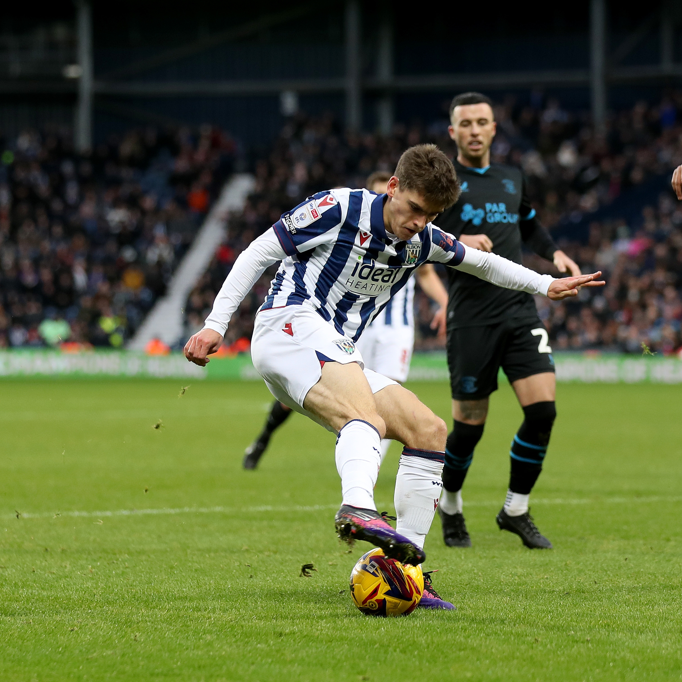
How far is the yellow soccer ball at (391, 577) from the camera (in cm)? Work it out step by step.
Edge pixels: (349, 582), (423, 582)
Real span ≈ 31.1 cm
Apparent span = 423 - 349 = 74 px
Focal length ≈ 2320 px
Distance from the camera = focal length × real span / apparent span = 2320 × 31.1 / 74 = 975.0 cm
